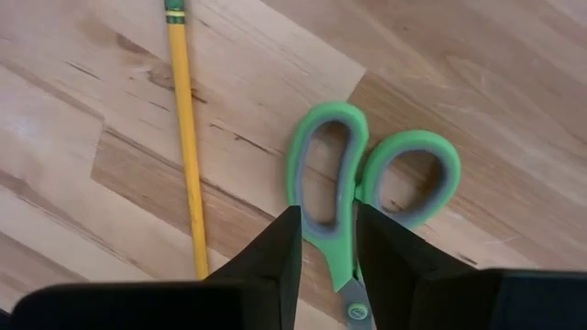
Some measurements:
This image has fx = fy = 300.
In the gripper's forward direction, the gap from the tips to the green-handled scissors measures 3 cm.
Taken left-right from the claw, the yellow pencil is located 6 cm left.
Aiming the tool tip at the green-handled scissors without moving forward requires 1 cm right and 3 cm down.
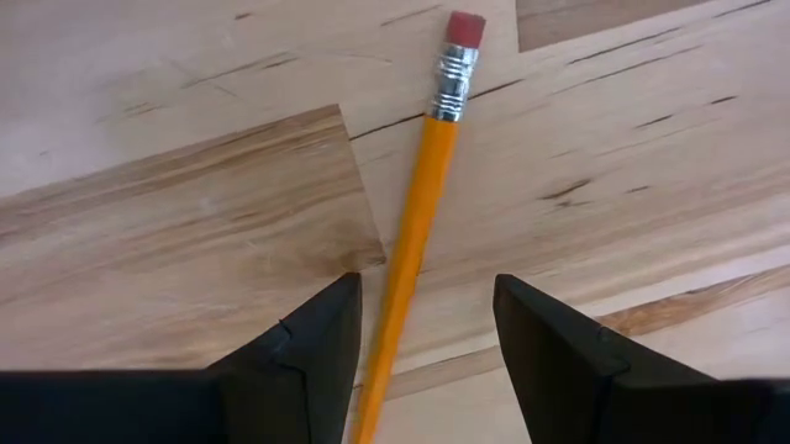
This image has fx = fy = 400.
Aiming the tool tip at the orange-yellow pencil without moving forward requires 0 cm right and 7 cm up.
